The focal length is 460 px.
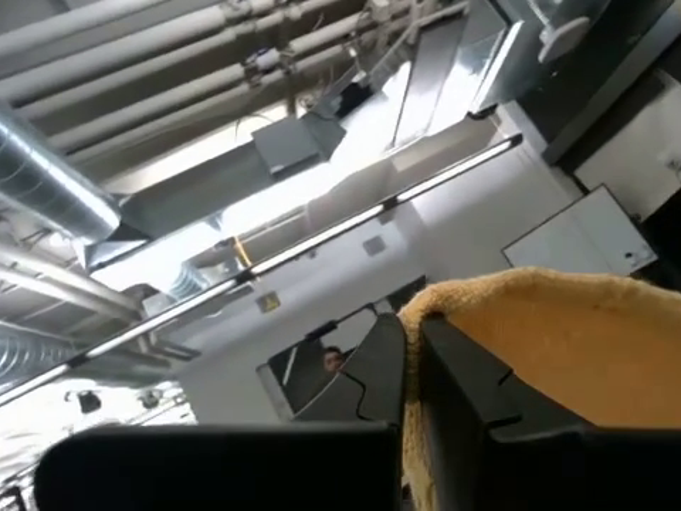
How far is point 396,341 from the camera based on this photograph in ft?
0.29

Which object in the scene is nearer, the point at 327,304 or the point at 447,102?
the point at 447,102

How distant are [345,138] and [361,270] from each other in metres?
2.07

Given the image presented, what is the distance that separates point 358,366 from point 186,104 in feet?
8.91

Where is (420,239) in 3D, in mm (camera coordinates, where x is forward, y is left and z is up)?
(4810, -849, 171)

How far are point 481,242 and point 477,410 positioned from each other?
492.5 cm

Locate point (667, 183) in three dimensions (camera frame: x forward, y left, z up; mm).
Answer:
(3832, -2844, 623)

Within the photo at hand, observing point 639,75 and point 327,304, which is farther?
point 327,304

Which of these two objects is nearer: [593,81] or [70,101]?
[70,101]

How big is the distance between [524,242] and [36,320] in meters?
4.64

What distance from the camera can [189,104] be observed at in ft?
8.29

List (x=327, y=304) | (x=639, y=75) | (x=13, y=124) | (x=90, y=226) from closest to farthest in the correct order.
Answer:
(x=13, y=124) → (x=90, y=226) → (x=639, y=75) → (x=327, y=304)

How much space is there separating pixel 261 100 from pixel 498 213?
2.98 m

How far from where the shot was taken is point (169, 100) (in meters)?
2.41

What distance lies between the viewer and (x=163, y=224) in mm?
2946

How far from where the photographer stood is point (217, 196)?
3.00 metres

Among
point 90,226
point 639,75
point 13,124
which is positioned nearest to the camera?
point 13,124

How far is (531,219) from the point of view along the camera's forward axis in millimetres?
4758

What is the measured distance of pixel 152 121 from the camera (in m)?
2.51

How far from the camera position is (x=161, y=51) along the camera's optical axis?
7.049 ft

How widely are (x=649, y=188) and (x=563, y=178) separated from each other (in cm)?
93.7

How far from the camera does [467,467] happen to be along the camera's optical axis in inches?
2.65

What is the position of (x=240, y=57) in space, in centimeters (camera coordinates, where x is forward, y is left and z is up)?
(241.2, 51.6, 102.8)
